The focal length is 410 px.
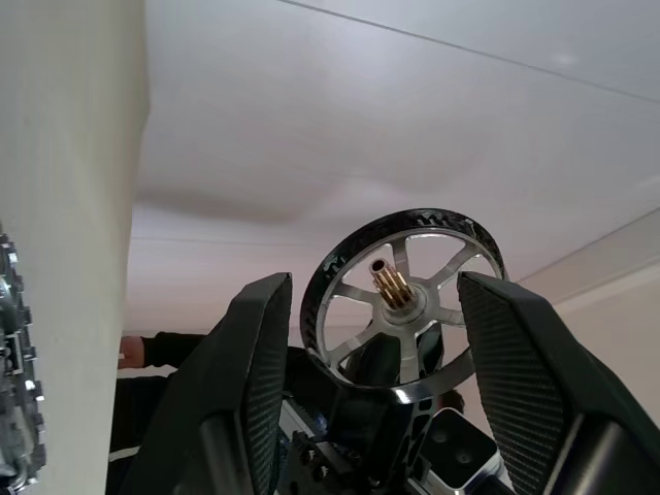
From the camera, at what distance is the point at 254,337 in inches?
2.80

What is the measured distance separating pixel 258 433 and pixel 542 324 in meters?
0.053

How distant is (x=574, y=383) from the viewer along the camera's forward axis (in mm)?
62

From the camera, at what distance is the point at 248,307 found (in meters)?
0.078

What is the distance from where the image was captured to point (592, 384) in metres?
0.061

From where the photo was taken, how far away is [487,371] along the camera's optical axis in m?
0.088

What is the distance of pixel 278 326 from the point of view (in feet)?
0.284

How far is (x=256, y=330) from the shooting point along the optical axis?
72 millimetres

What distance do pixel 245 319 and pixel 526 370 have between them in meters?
0.050

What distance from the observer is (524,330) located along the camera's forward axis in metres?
0.071

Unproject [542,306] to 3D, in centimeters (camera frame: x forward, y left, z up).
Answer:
(7.7, -4.0, -1.0)

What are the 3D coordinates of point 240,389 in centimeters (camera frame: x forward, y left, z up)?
(6.2, 1.4, -2.1)

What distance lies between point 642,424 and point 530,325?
0.020 metres

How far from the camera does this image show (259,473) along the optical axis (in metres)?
0.069

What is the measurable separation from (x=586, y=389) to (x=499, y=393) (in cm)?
2.3

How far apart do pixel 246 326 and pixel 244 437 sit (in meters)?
0.019

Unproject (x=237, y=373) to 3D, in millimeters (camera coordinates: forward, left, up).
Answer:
(65, 15, -19)
